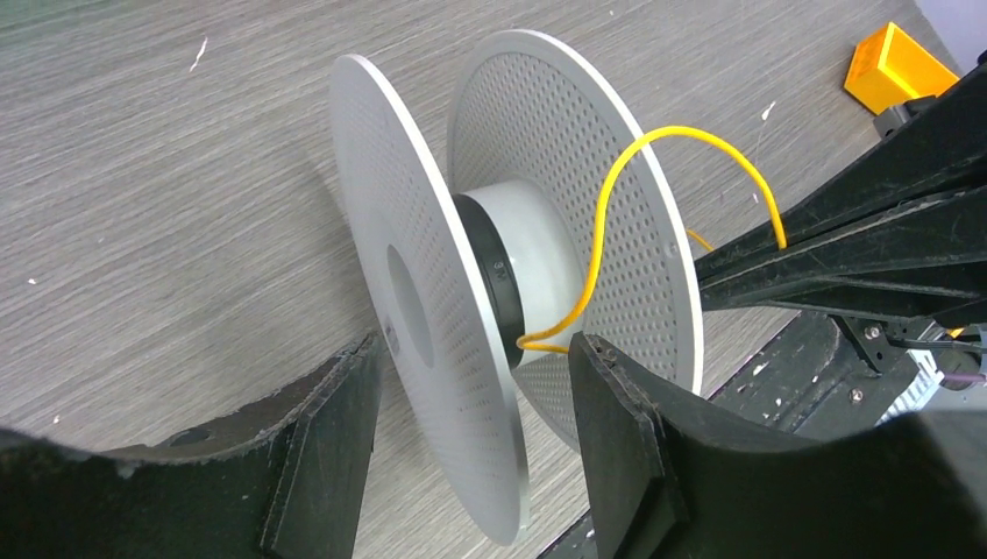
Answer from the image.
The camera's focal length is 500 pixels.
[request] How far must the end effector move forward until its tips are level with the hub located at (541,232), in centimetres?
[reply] 5.3 centimetres
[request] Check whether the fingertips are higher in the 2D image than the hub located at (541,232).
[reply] no
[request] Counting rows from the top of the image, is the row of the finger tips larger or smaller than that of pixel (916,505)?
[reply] smaller
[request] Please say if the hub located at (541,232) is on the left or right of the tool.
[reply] right
